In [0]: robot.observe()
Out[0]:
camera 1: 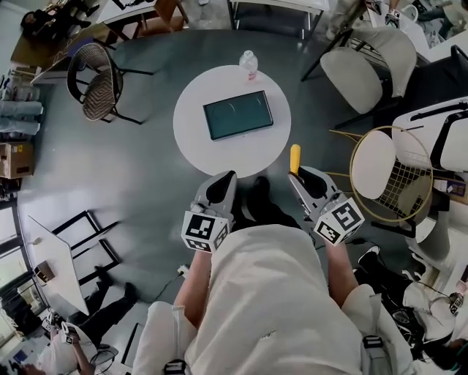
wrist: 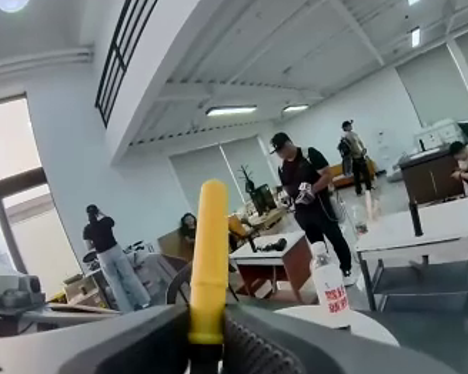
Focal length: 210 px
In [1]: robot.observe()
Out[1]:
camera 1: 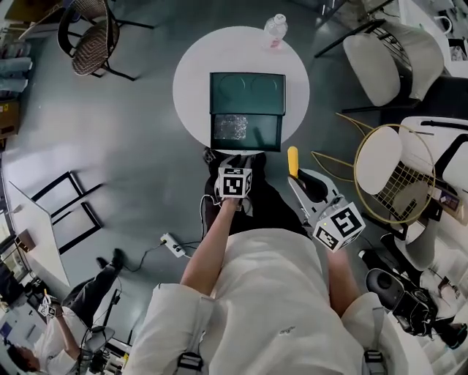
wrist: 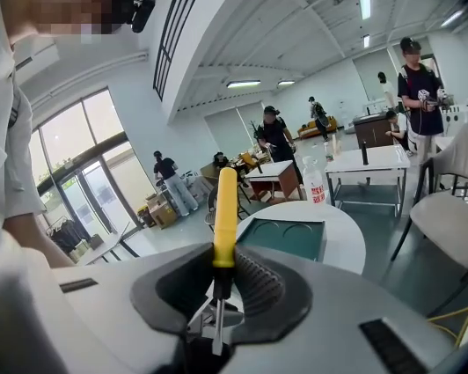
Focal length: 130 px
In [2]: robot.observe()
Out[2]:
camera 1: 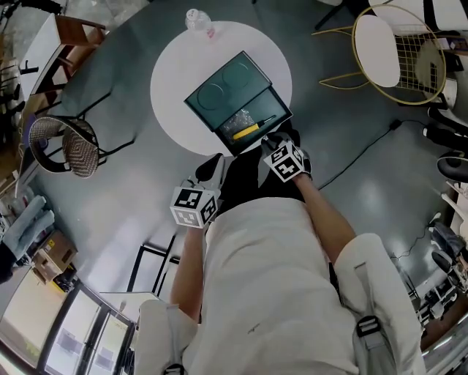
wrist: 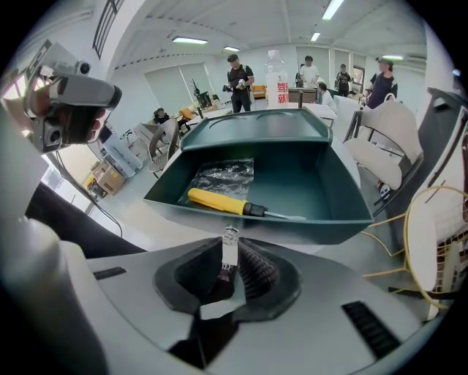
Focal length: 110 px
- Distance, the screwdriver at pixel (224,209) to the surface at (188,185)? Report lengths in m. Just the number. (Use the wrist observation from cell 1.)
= 3.40
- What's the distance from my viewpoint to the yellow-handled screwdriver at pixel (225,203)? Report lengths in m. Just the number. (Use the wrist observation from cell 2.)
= 0.15
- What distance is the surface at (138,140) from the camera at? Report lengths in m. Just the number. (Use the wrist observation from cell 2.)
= 2.18
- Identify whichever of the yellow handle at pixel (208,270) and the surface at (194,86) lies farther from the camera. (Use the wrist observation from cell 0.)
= surface at (194,86)
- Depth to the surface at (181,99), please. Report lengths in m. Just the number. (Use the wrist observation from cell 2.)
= 3.42
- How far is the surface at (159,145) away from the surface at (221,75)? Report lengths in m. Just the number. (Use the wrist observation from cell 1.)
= 2.42
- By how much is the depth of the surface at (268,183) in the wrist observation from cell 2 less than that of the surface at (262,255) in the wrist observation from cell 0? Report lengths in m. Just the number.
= 1.56
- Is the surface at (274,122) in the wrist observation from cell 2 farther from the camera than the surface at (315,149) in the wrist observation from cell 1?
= no
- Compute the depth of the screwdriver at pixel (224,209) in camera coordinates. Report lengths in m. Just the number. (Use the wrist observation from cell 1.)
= 0.12
